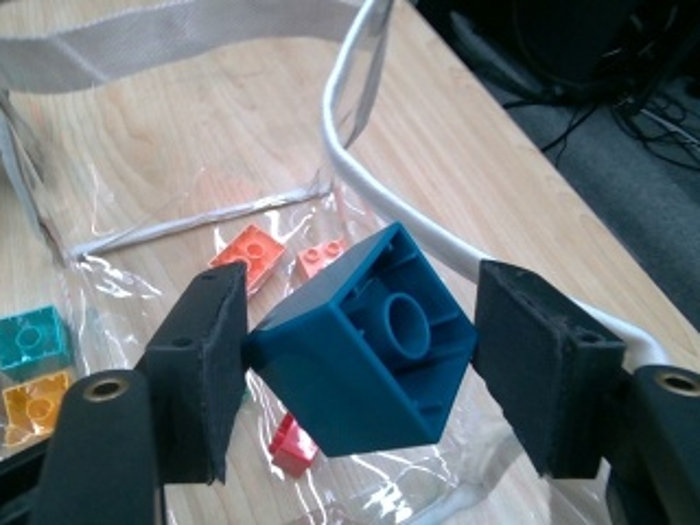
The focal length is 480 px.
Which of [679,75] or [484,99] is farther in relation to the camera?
[679,75]

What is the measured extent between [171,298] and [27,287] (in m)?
0.091

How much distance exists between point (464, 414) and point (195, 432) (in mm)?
270

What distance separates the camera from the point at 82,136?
368mm

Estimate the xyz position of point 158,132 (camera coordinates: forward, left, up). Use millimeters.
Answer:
(385, 159, 108)

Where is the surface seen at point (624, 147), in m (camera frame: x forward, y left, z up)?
(1.581, -0.884, 0.371)

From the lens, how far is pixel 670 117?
1712 mm

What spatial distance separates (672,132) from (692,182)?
21.8 centimetres

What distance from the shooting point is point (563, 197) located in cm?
43.7

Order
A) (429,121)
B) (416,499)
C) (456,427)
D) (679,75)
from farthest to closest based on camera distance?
(679,75), (429,121), (456,427), (416,499)

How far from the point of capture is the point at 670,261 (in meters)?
1.345

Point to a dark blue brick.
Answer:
(364, 337)

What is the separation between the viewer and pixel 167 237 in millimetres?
333

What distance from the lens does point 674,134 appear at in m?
1.657

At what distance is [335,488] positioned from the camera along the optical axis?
26.9cm

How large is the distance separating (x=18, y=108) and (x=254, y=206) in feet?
0.701

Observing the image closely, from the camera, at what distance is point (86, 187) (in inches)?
13.56

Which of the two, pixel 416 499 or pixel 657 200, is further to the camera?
pixel 657 200
